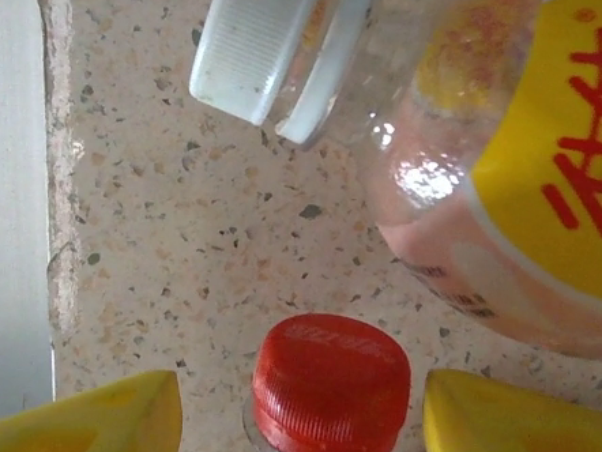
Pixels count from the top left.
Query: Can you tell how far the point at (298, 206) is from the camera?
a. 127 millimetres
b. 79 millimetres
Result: a
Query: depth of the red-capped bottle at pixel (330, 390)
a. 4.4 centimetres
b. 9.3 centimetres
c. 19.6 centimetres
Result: b
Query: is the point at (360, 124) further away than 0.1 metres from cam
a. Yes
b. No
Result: b
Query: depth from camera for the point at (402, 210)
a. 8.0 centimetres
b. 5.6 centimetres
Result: a
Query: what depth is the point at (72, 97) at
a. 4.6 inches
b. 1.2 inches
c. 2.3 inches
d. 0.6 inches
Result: a
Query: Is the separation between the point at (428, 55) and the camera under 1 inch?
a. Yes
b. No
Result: b
